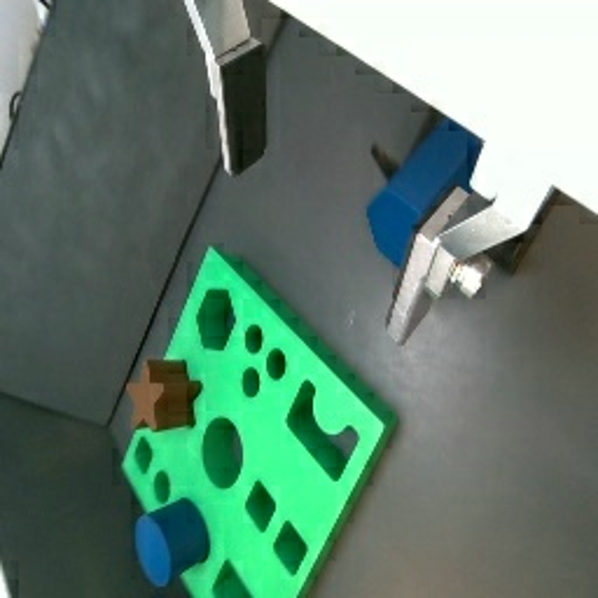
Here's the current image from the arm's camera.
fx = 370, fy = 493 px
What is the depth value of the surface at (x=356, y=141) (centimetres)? Roughly 37.8cm
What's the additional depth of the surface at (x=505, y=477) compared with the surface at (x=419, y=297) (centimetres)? Roughly 17.4cm
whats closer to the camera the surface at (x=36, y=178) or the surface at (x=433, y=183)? The surface at (x=433, y=183)
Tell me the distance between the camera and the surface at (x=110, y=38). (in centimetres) Roughly 40.1cm
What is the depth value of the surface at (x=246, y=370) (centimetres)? Roughly 36.1cm
